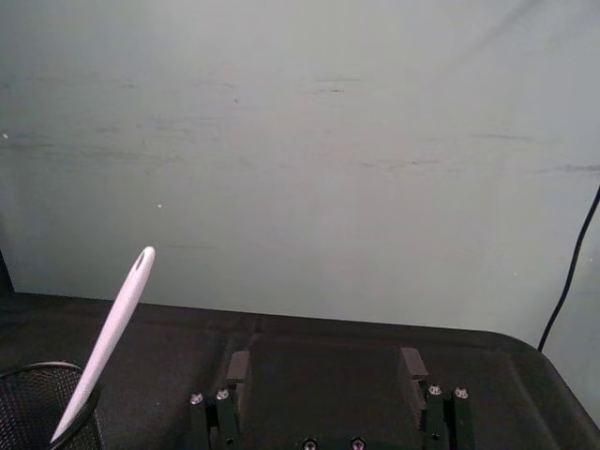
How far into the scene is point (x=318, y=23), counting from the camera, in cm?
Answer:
62.0 cm
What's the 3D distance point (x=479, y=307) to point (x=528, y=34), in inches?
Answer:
20.2 in
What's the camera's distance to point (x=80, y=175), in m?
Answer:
0.777 m
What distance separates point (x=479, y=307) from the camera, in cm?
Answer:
77.1 cm
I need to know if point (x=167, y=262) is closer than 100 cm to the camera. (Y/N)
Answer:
Y
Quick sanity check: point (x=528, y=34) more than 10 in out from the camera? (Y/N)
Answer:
Y
